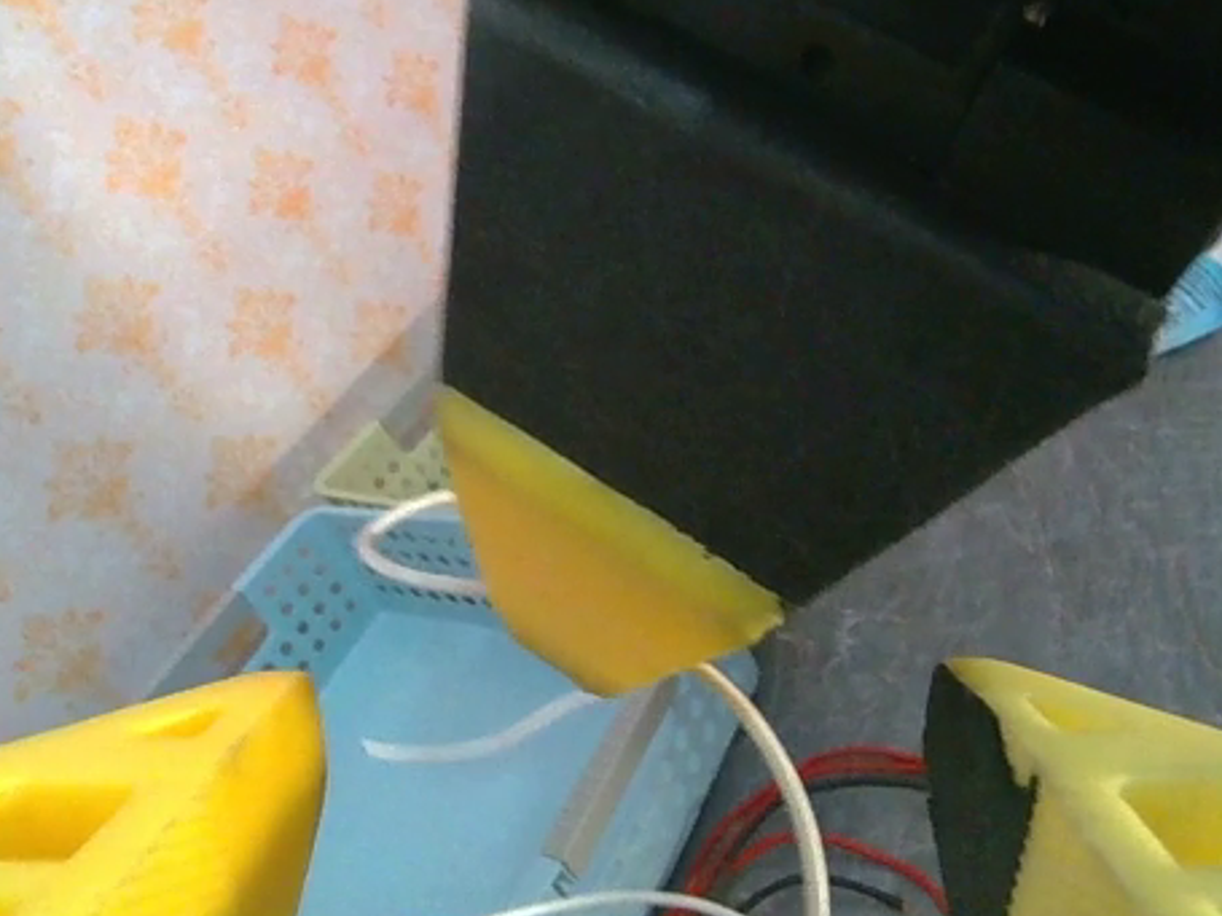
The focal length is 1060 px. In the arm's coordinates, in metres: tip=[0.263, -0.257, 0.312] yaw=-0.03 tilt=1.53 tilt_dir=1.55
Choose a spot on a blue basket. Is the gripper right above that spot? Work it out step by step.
Blue basket: pixel (589, 809)
Going straight down, the gripper lands: below the picture
Offset right in the picture ≈ -0.105 m
Offset up in the picture ≈ 0.170 m
Picture right, in the arm's axes = (cos(yaw), sin(yaw)) = (cos(-0.03), sin(-0.03)) = (1.000, -0.030)
Picture up, in the arm's axes = (-sin(yaw), cos(yaw)) = (0.030, 1.000)
Move = offset right × picture right + offset up × picture up = -0.105 × (1.000, -0.030) + 0.170 × (0.030, 1.000) = (-0.100, 0.173) m
Goal = tip + move = (0.263, -0.257) + (-0.100, 0.173) = (0.163, -0.084) m
Distance to move = √((-0.100)² + 0.173²) = 0.200 m
Lined up (within 0.02 m)? 0.200 ≥ 0.02, so no
